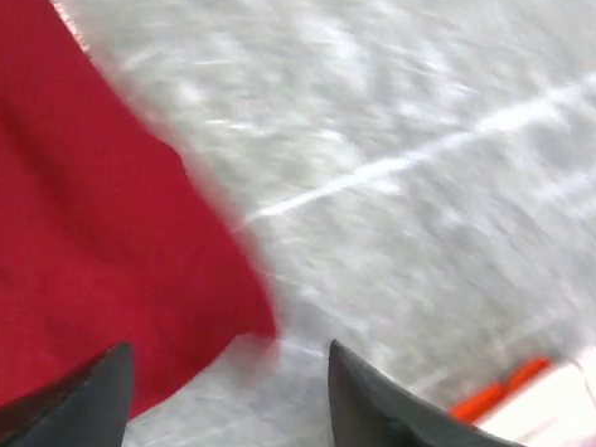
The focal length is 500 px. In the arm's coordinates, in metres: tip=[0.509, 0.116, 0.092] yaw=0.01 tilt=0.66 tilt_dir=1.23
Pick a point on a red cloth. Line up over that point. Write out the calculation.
Red cloth: pixel (22, 233)
Where the gripper would land: (193, 293)
Offset right in the image ~ -0.067 m
Offset up in the image ~ 0.030 m
Image right, in the arm's axes = (cos(yaw), sin(yaw)) = (cos(0.01), sin(0.01)) = (1.000, 0.010)
Image up, in the arm's axes = (-sin(yaw), cos(yaw)) = (-0.010, 1.000)
Move = offset right * image right + offset up * image up = -0.067 * (1.000, 0.010) + 0.030 * (-0.010, 1.000) = (-0.067, 0.029) m
Goal = tip + move = (0.509, 0.116) + (-0.067, 0.029) = (0.442, 0.145) m
Length of the move = sqrt((-0.067)**2 + 0.029**2) = 0.073 m
Lined up before the move (within 0.02 m)? 0.073 >= 0.02, so no
